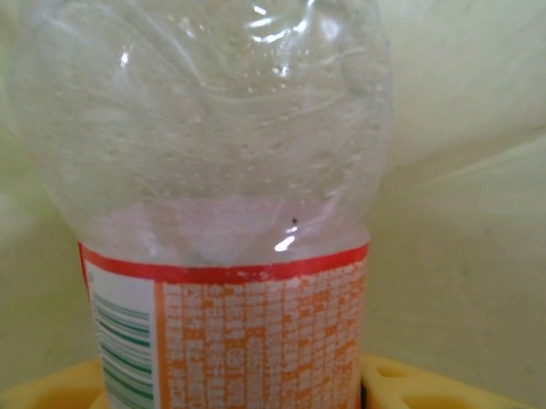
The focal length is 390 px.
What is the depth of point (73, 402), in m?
0.071
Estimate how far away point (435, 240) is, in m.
0.164
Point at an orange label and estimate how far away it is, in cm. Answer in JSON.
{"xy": [250, 348], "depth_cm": 5.4}
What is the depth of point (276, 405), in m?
0.056
